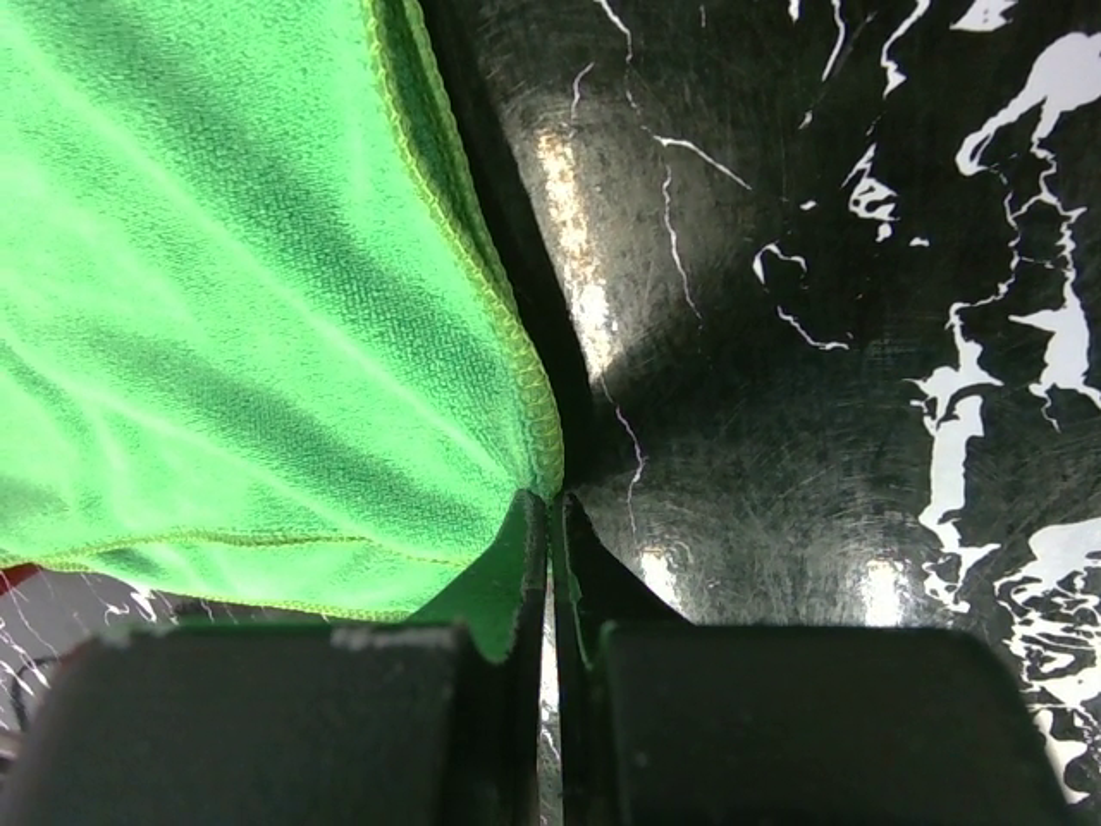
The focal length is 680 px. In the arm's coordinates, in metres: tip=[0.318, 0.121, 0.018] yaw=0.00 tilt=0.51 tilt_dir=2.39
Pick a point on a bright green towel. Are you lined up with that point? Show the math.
Bright green towel: at (277, 391)
Where the gripper would land: (564, 485)
Offset right in the image ≈ -0.074 m
Offset up in the image ≈ 0.014 m
Image right, in the arm's axes = (cos(yaw), sin(yaw)) = (cos(0.00), sin(0.00)) = (1.000, 0.000)
Image up, in the arm's axes = (-sin(yaw), cos(yaw)) = (0.000, 1.000)
Move = offset right * image right + offset up * image up = -0.074 * (1.000, 0.000) + 0.014 * (0.000, 1.000) = (-0.074, 0.014) m
Goal = tip + move = (0.318, 0.121) + (-0.074, 0.014) = (0.244, 0.135) m
Distance to move = sqrt((-0.074)^2 + 0.014^2) = 0.075 m
Lined up (within 0.02 m)? 0.075 >= 0.02, so no
